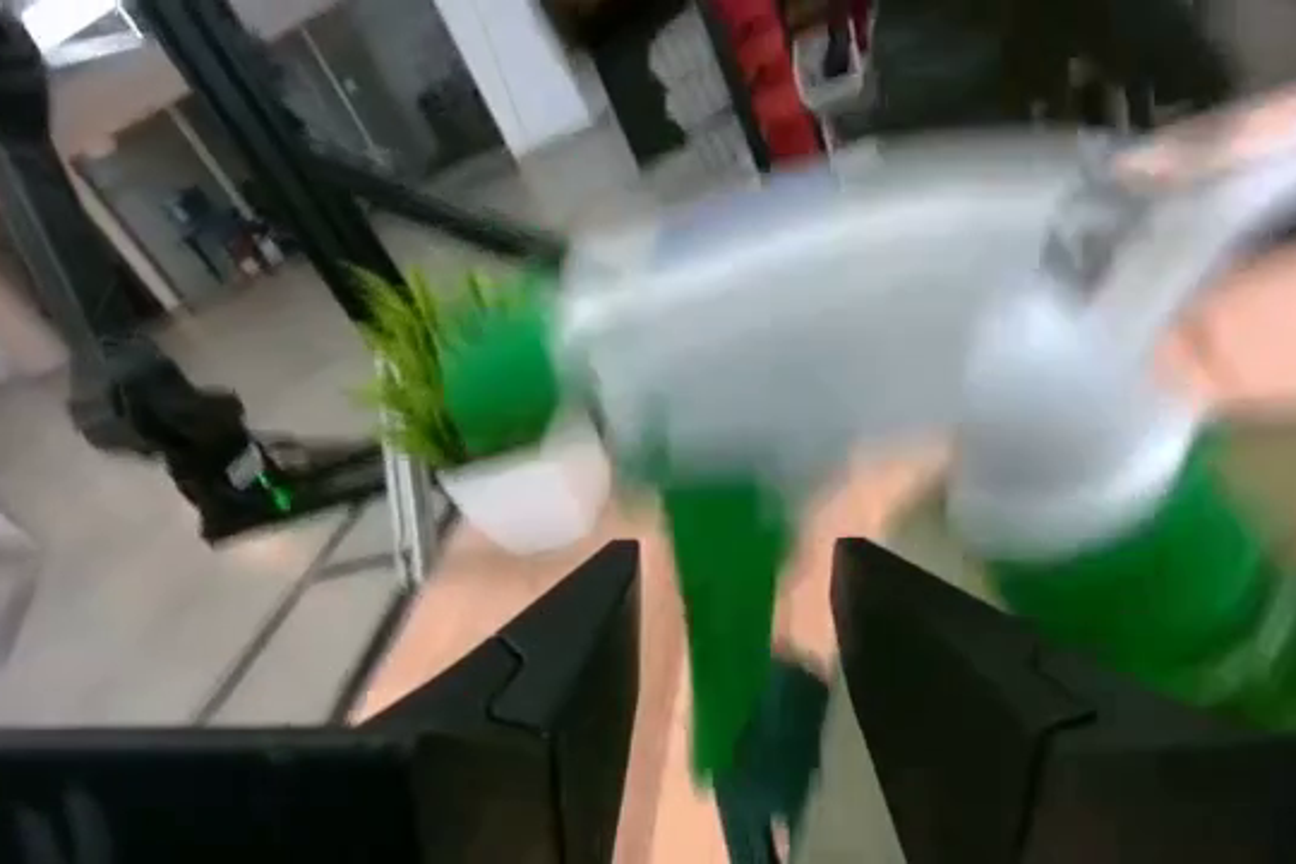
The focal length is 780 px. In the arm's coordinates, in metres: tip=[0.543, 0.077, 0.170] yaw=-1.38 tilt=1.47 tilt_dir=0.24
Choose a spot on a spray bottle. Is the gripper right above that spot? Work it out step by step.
Spray bottle: at (951, 262)
Spot straight below the gripper: (733, 571)
Offset right in the image ≈ 0.038 m
Offset up in the image ≈ -0.002 m
Image right, in the arm's axes = (cos(yaw), sin(yaw)) = (cos(-1.38), sin(-1.38)) = (0.190, -0.982)
Image up, in the arm's axes = (-sin(yaw), cos(yaw)) = (0.982, 0.190)
Move = offset right × image right + offset up × image up = 0.038 × (0.190, -0.982) + (-0.002) × (0.982, 0.190) = (0.005, -0.038) m
New position = tip + move = (0.543, 0.077) + (0.005, -0.038) = (0.548, 0.039) m
Distance to move = √(0.005² + (-0.038)²) = 0.038 m
Lined up (within 0.02 m)? 0.038 ≥ 0.02, so no
